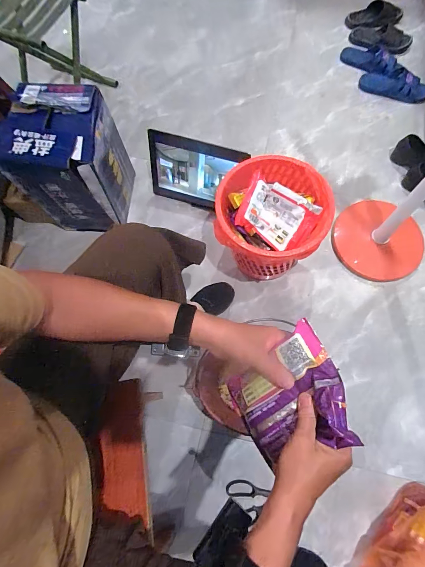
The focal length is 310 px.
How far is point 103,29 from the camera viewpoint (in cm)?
153.6

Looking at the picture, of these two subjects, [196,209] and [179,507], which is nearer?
[179,507]

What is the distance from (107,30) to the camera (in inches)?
60.32

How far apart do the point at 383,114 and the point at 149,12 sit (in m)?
1.129

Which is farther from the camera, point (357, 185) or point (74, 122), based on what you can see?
point (357, 185)

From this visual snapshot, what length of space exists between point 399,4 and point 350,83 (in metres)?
0.707

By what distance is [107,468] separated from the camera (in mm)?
561

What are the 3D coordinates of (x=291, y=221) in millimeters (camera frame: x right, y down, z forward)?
(203, -157, 770)

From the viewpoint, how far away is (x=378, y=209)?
99.4 cm

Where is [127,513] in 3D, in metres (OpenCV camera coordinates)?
(-0.145, 0.395, 0.542)

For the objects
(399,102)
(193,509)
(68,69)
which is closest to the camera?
(193,509)

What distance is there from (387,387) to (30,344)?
0.851 m

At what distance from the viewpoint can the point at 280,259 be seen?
70.5cm

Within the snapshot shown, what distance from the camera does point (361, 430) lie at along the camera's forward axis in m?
0.803

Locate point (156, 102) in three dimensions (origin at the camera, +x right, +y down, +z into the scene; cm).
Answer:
(-21.9, -72.3, 124.3)

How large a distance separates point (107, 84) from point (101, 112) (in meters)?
0.618

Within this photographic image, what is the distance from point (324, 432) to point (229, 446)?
0.528 m

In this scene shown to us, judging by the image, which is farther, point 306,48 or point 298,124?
point 306,48

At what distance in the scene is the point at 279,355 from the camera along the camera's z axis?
0.382 metres

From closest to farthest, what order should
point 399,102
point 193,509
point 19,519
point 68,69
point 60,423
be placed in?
point 19,519
point 60,423
point 193,509
point 399,102
point 68,69

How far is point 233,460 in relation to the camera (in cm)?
78.5

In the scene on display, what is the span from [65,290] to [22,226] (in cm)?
85.8

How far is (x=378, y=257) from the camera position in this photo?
3.477 feet
